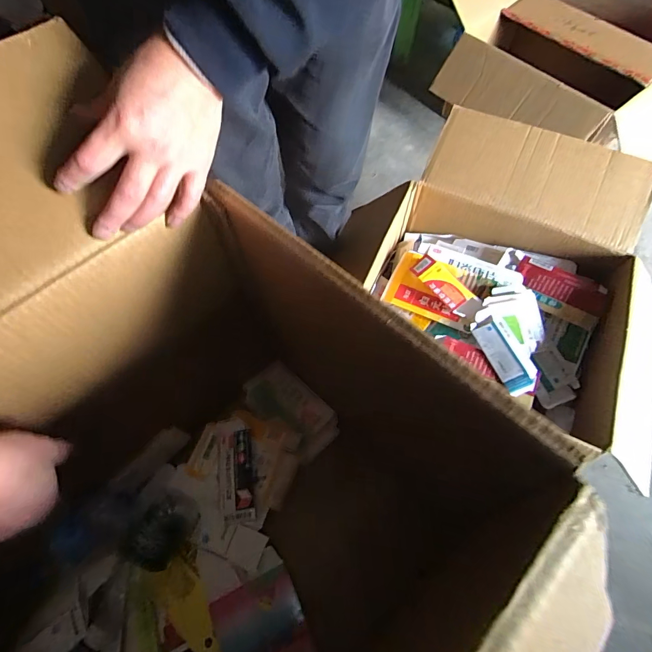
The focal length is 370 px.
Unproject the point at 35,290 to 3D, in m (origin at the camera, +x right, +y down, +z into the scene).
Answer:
(-0.247, -0.030, 0.314)

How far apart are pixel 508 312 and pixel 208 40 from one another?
64.8 cm

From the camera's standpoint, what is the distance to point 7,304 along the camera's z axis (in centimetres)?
30.7

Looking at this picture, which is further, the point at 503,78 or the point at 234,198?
the point at 503,78

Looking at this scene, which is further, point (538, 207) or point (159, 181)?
point (538, 207)

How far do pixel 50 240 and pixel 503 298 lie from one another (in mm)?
710

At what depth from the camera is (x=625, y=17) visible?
48.84 inches

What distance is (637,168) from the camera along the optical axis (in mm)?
756

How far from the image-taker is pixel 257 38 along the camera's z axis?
27.3 centimetres

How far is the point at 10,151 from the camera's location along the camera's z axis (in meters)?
0.315

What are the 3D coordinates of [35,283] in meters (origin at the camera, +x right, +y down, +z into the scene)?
(-0.247, -0.036, 0.314)

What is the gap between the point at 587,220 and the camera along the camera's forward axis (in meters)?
0.744

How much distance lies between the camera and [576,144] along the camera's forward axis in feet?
2.559

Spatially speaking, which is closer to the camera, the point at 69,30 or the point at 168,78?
the point at 168,78

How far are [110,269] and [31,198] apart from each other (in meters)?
0.081

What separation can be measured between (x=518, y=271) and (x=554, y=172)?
21.8 centimetres

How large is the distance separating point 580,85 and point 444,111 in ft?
1.358

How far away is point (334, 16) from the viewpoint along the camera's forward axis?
287 mm

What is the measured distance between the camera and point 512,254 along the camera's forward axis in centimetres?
80.1

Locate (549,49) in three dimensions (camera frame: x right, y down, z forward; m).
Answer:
(0.678, -0.837, 1.119)

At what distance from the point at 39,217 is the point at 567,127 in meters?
1.234

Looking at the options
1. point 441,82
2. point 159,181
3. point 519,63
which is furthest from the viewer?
point 441,82

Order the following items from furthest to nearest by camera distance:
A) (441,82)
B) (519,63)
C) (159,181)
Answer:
(441,82) > (519,63) > (159,181)
